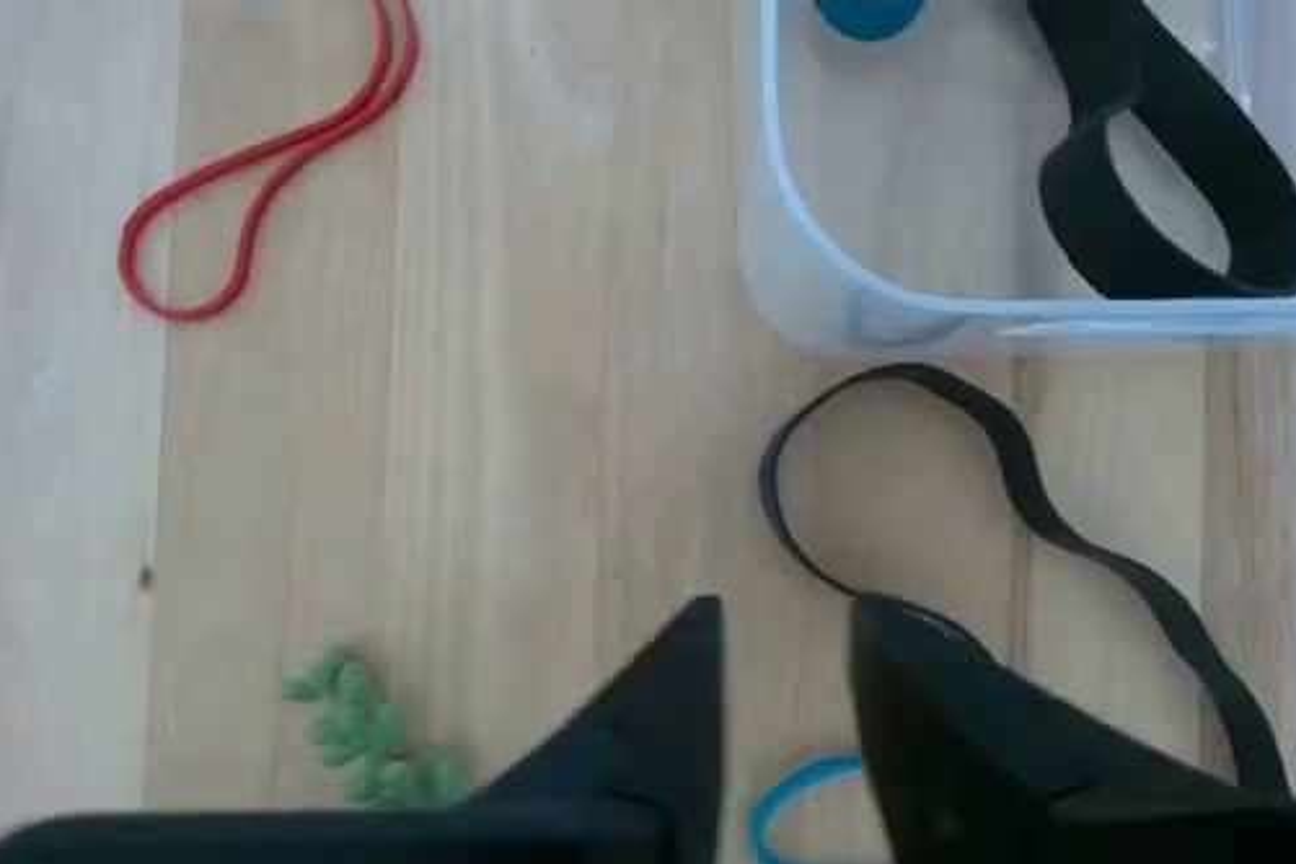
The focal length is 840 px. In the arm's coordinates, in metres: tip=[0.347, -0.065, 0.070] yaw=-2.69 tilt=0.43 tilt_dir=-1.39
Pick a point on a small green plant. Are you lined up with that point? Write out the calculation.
Small green plant: at (404, 777)
Spot straight below the gripper: (705, 582)
Gap right in the image ≈ -0.063 m
Gap up in the image ≈ -0.039 m
Image right, in the arm's axes = (cos(yaw), sin(yaw)) = (cos(-2.69), sin(-2.69)) = (-0.900, -0.436)
Image up, in the arm's axes = (-sin(yaw), cos(yaw)) = (0.436, -0.900)
Move = gap right × image right + gap up × image up = -0.063 × (-0.900, -0.436) + (-0.039) × (0.436, -0.900) = (0.040, 0.063) m
Goal = tip + move = (0.347, -0.065) + (0.040, 0.063) = (0.387, -0.002) m
Length of the move = √(0.040² + 0.063²) = 0.075 m
Lined up (within 0.02 m)? 0.075 ≥ 0.02, so no
